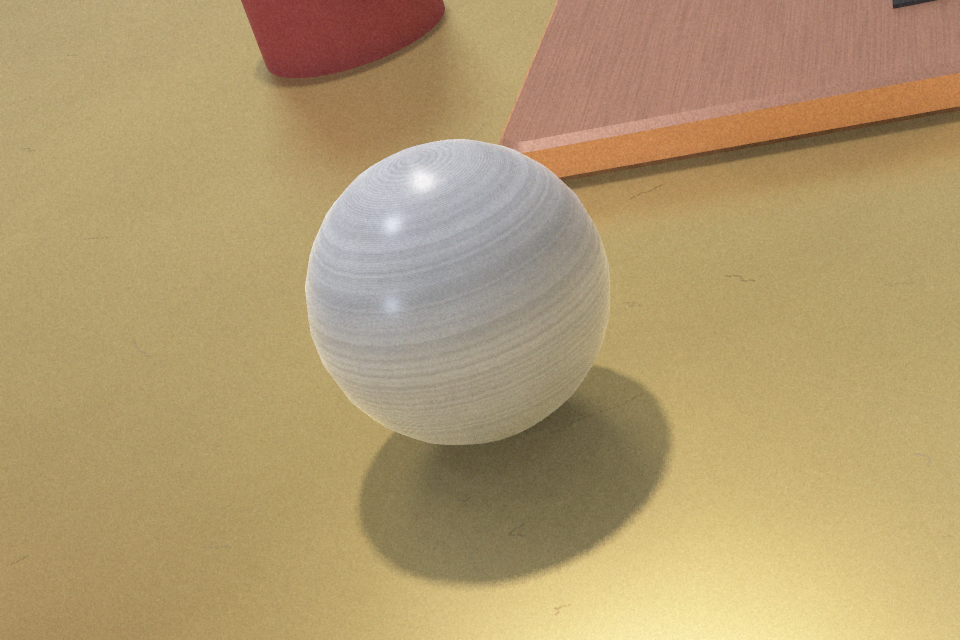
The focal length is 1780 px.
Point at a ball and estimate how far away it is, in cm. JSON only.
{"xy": [458, 292], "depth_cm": 30.4}
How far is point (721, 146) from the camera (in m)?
0.41
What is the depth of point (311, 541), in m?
0.33
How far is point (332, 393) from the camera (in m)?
0.37
